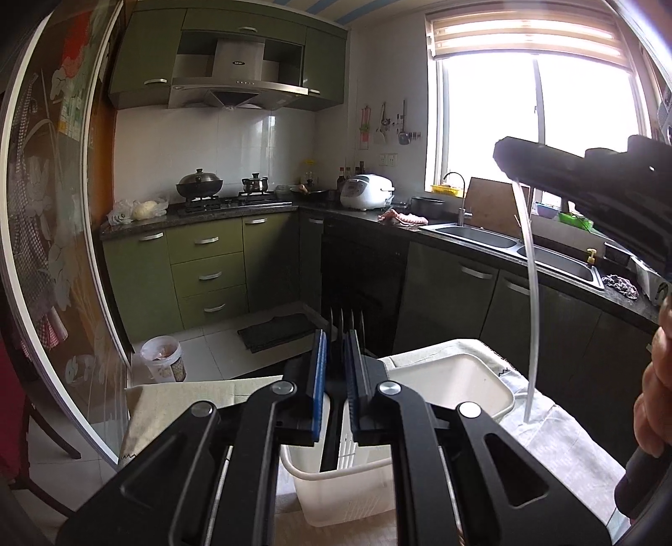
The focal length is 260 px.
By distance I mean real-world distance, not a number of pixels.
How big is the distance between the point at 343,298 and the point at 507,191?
1.11m

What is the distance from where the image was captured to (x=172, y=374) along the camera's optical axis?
3.512ft

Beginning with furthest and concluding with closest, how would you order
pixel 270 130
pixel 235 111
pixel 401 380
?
pixel 270 130 → pixel 235 111 → pixel 401 380

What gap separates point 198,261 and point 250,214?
0.43 metres

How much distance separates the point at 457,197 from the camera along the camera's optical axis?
1350mm

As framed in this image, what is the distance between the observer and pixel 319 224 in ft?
4.99

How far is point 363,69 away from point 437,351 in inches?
84.43

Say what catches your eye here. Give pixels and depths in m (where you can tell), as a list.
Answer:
- black plastic fork [333, 420]
- sink [479, 237]
- pale cloth [176, 403]: 0.278 m
- white utensil basket [474, 378]: 0.161 m
- floor bin [161, 363]: 1.015 m

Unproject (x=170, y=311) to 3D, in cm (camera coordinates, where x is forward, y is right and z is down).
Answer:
(135.8, -101.1, 22.4)

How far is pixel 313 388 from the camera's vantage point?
81 mm

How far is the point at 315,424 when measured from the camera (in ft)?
0.23

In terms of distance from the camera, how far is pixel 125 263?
3.583 feet

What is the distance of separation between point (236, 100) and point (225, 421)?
1.97 meters

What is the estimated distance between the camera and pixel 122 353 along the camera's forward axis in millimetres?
1050

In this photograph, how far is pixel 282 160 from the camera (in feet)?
6.68

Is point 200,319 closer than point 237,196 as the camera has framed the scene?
Yes

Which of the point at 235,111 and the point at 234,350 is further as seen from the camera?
the point at 235,111

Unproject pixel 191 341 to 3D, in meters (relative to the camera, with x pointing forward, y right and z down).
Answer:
(1.473, -0.934, 0.433)
